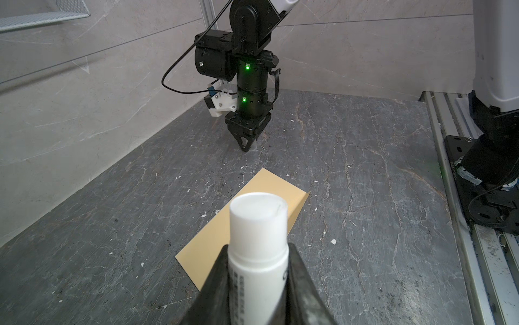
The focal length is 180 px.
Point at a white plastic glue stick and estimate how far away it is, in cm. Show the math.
Position in the image: (258, 246)
Opposite edges: (228, 258), (288, 258)
Size in pixels = 288 - 228 = 60 px
Physical size ≈ 2.3 cm
Depth = focal length · physical size / size in pixels = 180 · 2.3 / 60 = 6.9 cm
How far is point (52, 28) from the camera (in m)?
0.369
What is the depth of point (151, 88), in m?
0.566
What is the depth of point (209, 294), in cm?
6.5
